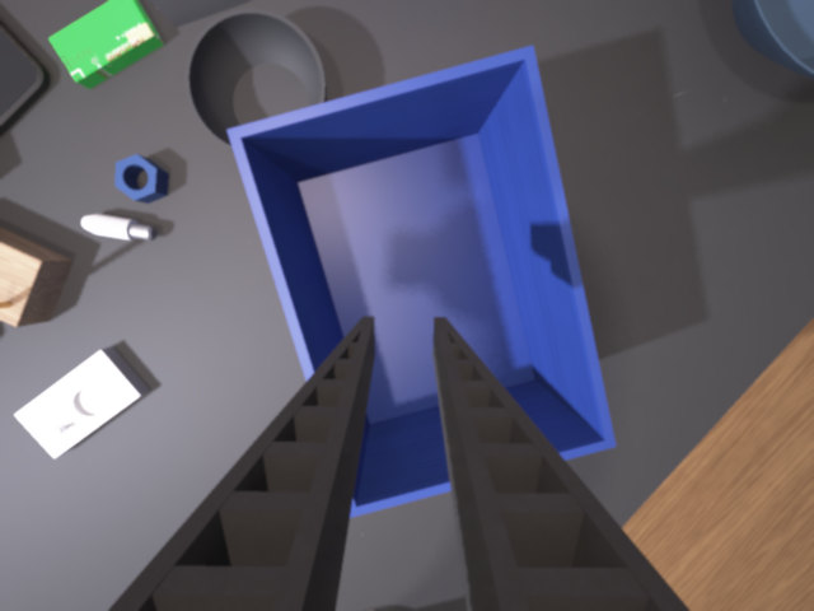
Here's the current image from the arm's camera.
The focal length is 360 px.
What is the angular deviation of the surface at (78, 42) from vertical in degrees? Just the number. 90
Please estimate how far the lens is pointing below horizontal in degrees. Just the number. 83
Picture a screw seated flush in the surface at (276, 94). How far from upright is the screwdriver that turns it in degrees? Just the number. 0
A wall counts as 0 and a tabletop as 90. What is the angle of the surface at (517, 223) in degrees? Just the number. 0
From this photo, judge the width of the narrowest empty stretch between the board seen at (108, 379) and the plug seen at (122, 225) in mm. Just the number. 78
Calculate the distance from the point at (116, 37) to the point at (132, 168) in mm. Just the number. 78
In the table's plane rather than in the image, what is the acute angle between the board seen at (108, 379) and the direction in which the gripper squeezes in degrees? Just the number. 36
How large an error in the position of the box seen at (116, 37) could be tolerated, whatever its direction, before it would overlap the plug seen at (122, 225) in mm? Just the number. 81
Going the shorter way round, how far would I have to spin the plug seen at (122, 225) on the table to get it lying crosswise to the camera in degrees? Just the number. 10
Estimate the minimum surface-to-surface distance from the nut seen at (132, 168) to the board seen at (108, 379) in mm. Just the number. 106
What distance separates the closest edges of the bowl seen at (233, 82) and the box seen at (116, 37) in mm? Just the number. 40
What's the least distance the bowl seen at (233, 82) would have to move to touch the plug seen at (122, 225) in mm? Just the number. 76
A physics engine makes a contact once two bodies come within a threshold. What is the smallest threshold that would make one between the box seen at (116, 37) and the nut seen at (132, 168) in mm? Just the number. 54
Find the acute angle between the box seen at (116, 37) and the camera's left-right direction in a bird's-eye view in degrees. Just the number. 29
